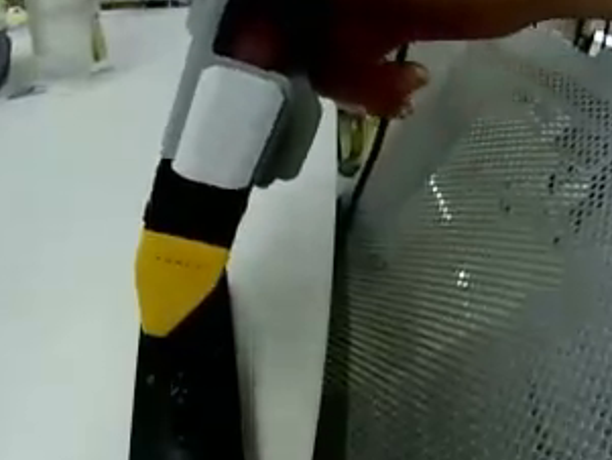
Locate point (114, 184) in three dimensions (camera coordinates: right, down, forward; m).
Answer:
(-0.125, -0.034, 0.269)

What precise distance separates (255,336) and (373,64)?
11.8cm

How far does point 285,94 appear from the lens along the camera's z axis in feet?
0.318

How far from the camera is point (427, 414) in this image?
6.02 inches

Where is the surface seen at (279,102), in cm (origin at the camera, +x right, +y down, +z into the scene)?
(-0.5, -3.0, 9.7)

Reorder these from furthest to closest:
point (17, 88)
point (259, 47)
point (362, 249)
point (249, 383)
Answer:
1. point (17, 88)
2. point (362, 249)
3. point (249, 383)
4. point (259, 47)

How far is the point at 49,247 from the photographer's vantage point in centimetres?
20.7

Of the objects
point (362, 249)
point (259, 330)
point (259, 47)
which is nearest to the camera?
point (259, 47)

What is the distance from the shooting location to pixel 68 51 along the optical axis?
1.534 ft

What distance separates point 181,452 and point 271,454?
0.035 metres

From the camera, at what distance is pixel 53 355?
0.150m

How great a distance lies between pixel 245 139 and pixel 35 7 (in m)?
0.515

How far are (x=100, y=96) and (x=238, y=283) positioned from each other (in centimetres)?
33.9

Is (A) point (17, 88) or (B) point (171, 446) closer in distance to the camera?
(B) point (171, 446)

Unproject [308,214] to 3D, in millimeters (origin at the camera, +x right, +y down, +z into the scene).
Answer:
(1, -9, 264)

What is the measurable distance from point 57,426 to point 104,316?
0.058m

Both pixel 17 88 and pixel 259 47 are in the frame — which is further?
pixel 17 88

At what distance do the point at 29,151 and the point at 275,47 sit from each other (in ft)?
0.990

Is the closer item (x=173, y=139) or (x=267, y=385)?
(x=173, y=139)

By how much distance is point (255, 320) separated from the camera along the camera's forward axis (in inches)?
7.31

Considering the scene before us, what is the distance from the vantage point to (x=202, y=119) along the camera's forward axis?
0.313 ft

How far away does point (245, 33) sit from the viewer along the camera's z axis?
91mm

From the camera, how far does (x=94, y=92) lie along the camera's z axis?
1.422ft
